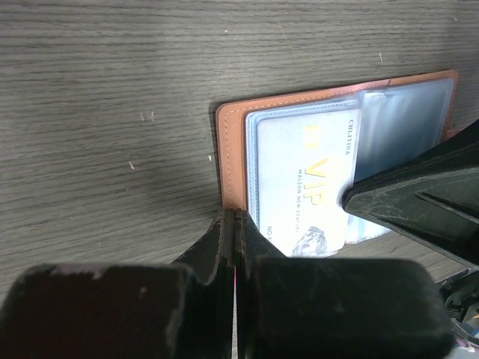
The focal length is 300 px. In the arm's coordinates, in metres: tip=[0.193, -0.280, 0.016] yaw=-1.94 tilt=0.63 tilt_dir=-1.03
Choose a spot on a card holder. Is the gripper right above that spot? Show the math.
Card holder: at (230, 153)
Where the gripper would land: (230, 213)
Gap right in the picture ~ -0.001 m
Gap up in the picture ~ 0.034 m
Picture right, in the arm's axes = (cos(yaw), sin(yaw)) = (cos(-1.94), sin(-1.94)) = (-0.361, -0.933)
Picture up, in the arm's axes = (-sin(yaw), cos(yaw)) = (0.933, -0.361)
Move = gap right * picture right + gap up * picture up = -0.001 * (-0.361, -0.933) + 0.034 * (0.933, -0.361) = (0.032, -0.011) m
Goal = tip + move = (0.193, -0.280) + (0.032, -0.011) = (0.225, -0.291) m
Length of the move = sqrt(0.032**2 + (-0.011)**2) = 0.034 m
Lined up (within 0.02 m)? 0.034 >= 0.02, so no
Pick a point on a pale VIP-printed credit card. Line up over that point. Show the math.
Pale VIP-printed credit card: at (299, 188)
Where the gripper would land: (230, 213)
Gap right in the picture ~ 0.036 m
Gap up in the picture ~ 0.012 m
Picture right, in the arm's axes = (cos(yaw), sin(yaw)) = (cos(-1.94), sin(-1.94)) = (-0.361, -0.933)
Picture up, in the arm's axes = (-sin(yaw), cos(yaw)) = (0.933, -0.361)
Move = gap right * picture right + gap up * picture up = 0.036 * (-0.361, -0.933) + 0.012 * (0.933, -0.361) = (-0.002, -0.038) m
Goal = tip + move = (0.193, -0.280) + (-0.002, -0.038) = (0.191, -0.318) m
Length of the move = sqrt((-0.002)**2 + (-0.038)**2) = 0.038 m
Lined up to begin with (within 0.02 m)? 0.038 >= 0.02, so no
